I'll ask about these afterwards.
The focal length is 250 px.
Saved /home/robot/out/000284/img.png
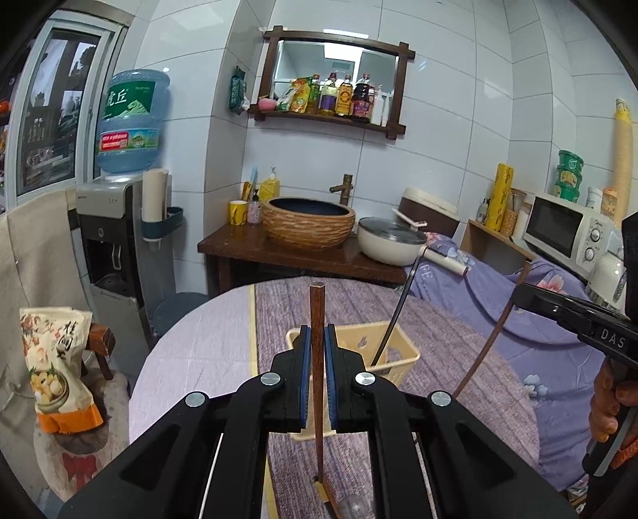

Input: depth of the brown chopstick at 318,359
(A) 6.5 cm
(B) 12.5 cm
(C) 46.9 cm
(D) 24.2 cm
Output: B
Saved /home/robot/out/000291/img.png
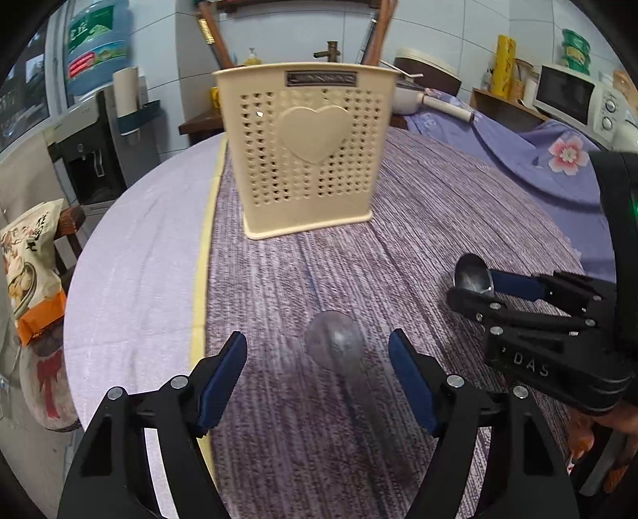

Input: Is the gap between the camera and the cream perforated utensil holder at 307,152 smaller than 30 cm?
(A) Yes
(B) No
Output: A
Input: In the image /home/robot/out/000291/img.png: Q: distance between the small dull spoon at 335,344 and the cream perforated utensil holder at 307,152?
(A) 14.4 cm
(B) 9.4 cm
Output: A
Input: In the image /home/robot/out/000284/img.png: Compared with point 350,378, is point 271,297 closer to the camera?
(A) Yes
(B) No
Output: B
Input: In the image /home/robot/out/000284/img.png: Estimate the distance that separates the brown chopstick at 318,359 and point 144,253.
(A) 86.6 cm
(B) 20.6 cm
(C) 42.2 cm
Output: A
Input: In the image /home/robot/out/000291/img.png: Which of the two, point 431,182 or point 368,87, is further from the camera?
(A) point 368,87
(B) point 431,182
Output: B
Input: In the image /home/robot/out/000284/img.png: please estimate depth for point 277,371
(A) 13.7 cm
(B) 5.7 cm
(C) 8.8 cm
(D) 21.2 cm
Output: C
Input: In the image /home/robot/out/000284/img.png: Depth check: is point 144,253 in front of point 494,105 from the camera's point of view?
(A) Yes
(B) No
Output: A
